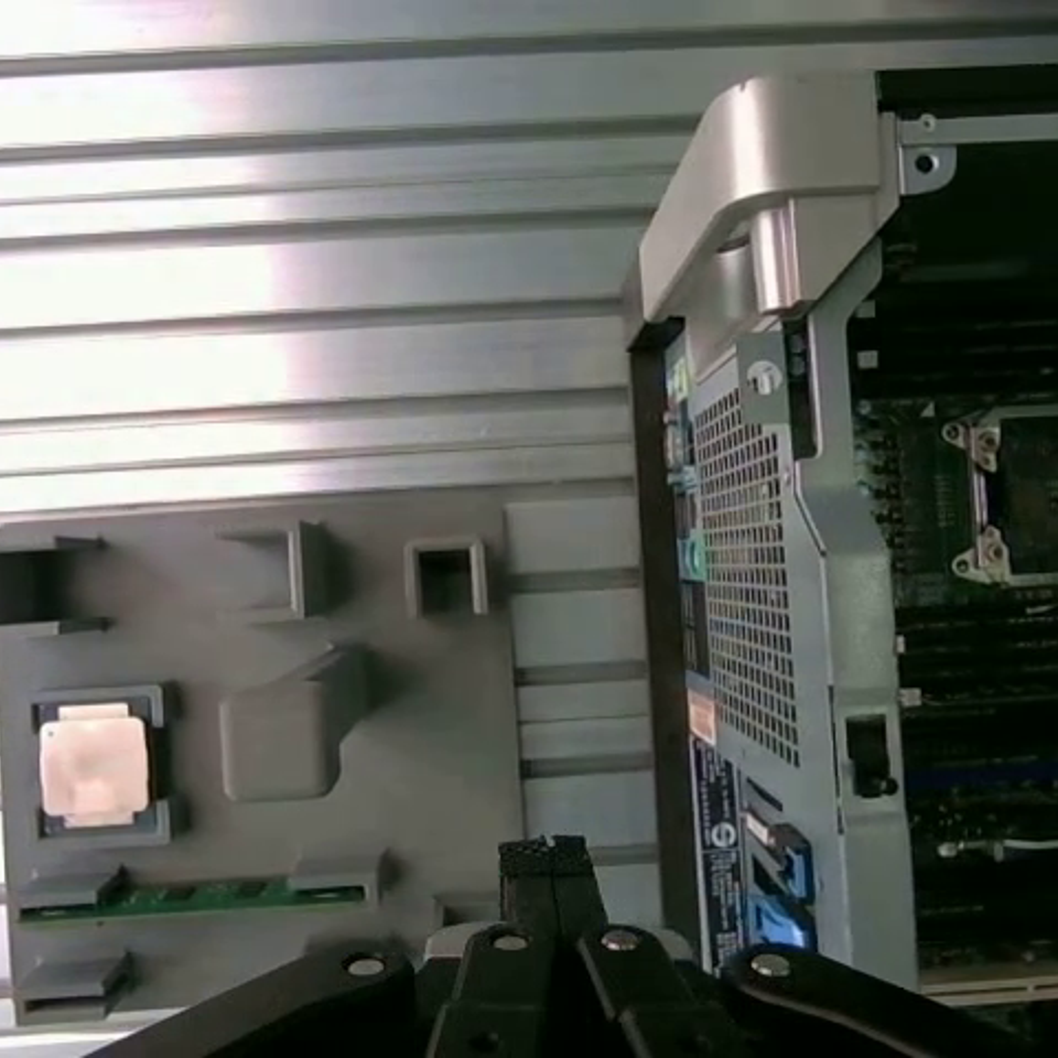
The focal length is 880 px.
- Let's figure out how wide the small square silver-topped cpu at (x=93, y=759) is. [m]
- Maybe 0.044 m.
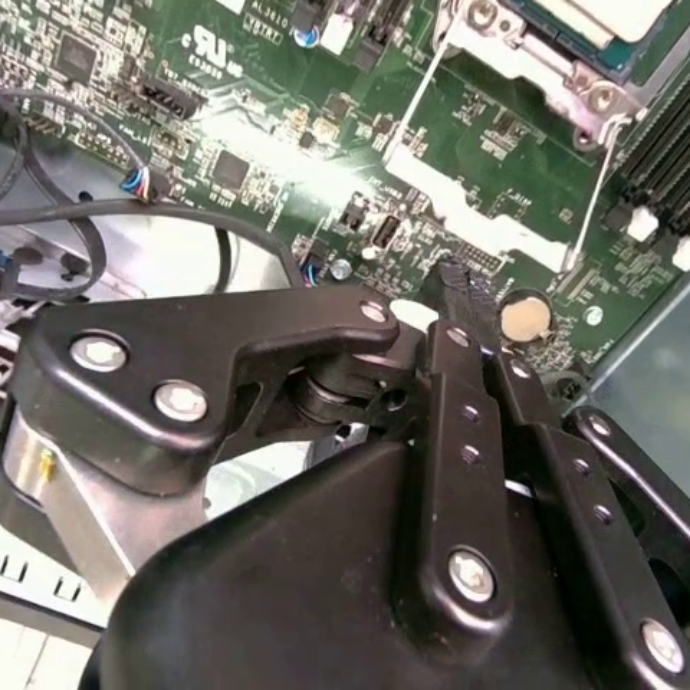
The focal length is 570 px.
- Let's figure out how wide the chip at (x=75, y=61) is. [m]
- Maybe 0.012 m.
